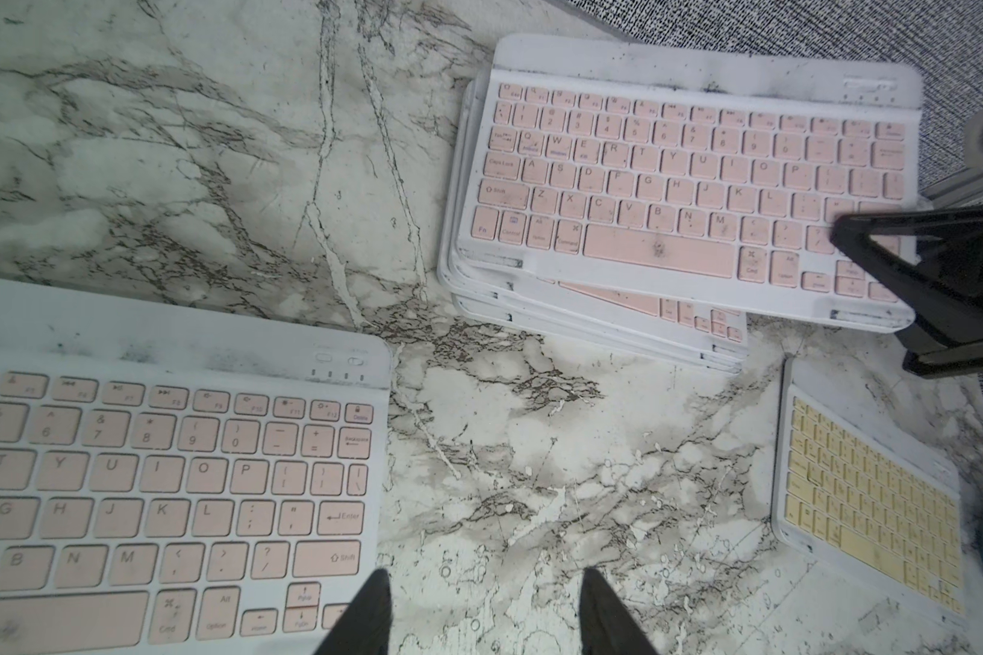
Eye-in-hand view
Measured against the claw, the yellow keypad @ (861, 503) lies right.
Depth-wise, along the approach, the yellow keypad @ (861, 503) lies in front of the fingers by 7.5 inches.
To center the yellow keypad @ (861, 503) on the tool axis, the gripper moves 12.7 inches right and 6.6 inches down.
